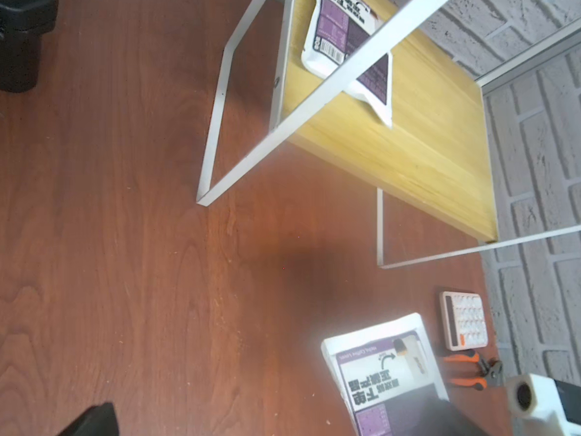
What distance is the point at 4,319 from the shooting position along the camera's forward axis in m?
0.232

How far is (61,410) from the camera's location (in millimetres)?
239

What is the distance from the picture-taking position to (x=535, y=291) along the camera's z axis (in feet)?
2.132

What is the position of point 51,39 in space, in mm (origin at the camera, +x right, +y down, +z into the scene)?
(-222, -155, 296)

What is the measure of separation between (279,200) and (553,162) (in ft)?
1.834

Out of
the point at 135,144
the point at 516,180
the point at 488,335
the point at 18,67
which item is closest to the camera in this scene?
the point at 18,67

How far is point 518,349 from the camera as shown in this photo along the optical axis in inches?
26.00

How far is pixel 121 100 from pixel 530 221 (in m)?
0.727

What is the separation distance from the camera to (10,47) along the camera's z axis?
0.207 meters

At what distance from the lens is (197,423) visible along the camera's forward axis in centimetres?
29.3

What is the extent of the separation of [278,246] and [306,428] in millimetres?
191

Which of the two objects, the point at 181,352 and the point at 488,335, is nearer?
the point at 181,352

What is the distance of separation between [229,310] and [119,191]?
0.154 meters

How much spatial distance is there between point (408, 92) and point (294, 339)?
0.270 meters

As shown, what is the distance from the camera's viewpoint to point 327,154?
0.247 metres

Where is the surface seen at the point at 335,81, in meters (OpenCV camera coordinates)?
(0.023, -0.068, 0.179)

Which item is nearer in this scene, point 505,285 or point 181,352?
point 181,352

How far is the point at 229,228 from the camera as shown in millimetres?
362

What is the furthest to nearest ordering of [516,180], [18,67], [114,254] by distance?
1. [516,180]
2. [114,254]
3. [18,67]

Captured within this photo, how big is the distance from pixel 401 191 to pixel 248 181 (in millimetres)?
180

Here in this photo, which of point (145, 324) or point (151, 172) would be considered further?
point (151, 172)

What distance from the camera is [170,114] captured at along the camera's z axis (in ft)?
1.150

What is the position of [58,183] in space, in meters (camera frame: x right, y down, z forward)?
(-0.201, -0.027, 0.273)
